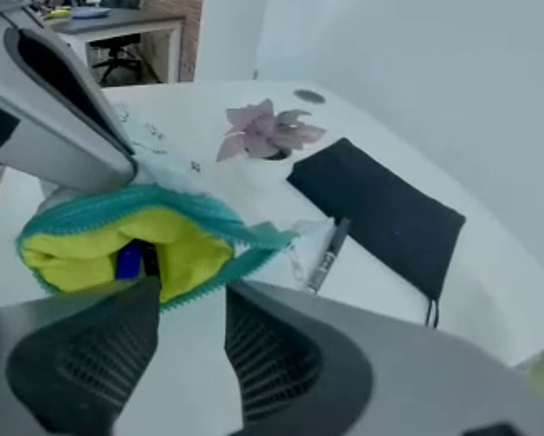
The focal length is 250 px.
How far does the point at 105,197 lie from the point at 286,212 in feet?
0.576

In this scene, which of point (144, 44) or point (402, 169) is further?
point (144, 44)

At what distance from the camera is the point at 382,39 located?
0.442 meters

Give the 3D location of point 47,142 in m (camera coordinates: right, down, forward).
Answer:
(-0.081, -0.024, 0.065)

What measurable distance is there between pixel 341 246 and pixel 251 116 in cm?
14.1

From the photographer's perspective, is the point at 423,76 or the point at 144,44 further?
the point at 144,44

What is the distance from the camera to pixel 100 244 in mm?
111

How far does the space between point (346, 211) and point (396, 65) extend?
0.377 metres

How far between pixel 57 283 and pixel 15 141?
0.273ft

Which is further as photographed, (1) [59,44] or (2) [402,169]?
(2) [402,169]

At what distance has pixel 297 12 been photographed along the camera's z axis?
47.2 cm

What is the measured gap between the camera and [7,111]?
47mm

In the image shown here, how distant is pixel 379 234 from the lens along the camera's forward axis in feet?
0.855

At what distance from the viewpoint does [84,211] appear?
0.099 metres

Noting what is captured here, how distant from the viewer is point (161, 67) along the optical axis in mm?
1741

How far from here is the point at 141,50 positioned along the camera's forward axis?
2187 millimetres

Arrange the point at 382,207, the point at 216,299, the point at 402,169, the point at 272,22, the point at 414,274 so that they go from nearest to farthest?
1. the point at 216,299
2. the point at 414,274
3. the point at 382,207
4. the point at 402,169
5. the point at 272,22

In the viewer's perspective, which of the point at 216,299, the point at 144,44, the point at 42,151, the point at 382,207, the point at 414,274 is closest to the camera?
the point at 42,151

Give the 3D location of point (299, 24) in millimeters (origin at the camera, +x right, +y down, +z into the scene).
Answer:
(92, -446, 497)

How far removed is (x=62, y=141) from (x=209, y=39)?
2.757 ft

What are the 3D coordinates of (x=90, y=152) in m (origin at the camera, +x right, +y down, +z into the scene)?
(-0.072, -0.024, 0.081)

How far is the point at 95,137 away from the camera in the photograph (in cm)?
8.5

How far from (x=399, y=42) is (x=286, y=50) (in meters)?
0.260
